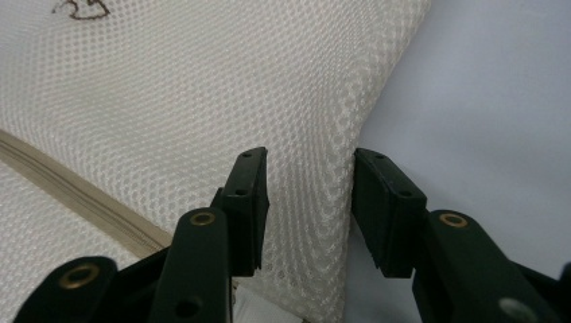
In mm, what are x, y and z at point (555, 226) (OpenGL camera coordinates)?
(94, -23, -101)

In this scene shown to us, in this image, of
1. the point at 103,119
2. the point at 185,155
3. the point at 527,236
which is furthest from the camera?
the point at 103,119

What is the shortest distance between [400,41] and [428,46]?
0.113 ft

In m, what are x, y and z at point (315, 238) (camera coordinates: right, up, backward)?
(0.010, -0.025, -0.092)

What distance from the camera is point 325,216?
0.092 meters

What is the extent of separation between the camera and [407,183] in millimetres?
74

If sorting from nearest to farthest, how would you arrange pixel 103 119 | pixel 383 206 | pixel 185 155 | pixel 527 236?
pixel 383 206 → pixel 527 236 → pixel 185 155 → pixel 103 119

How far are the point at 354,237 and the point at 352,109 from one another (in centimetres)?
4.2

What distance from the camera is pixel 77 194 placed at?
0.140 metres

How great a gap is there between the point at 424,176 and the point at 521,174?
34 millimetres

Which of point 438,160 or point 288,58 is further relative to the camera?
point 288,58

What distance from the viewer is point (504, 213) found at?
0.105m

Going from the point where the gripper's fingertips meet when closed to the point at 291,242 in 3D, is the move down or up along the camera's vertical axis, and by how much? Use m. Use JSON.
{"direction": "down", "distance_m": 0.020}

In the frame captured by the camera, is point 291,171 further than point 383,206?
Yes

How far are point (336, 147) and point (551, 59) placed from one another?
0.347 feet

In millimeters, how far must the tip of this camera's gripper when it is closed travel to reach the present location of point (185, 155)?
58

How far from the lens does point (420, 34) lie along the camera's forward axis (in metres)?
0.136

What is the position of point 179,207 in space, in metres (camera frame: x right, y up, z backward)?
(-0.041, -0.018, -0.113)

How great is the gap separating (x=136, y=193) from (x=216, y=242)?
0.077m

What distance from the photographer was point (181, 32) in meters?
0.170

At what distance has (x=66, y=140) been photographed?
5.94 inches

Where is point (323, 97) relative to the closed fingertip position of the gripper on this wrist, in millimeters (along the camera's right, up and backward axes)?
(6, 31, 0)

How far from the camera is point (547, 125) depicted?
0.113 meters

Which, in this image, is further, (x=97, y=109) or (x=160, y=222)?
(x=97, y=109)

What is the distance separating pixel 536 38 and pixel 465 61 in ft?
0.102

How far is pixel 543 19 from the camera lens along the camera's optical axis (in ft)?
0.422

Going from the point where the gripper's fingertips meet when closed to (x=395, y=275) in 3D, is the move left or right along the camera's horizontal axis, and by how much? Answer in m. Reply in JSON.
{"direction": "right", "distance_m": 0.019}
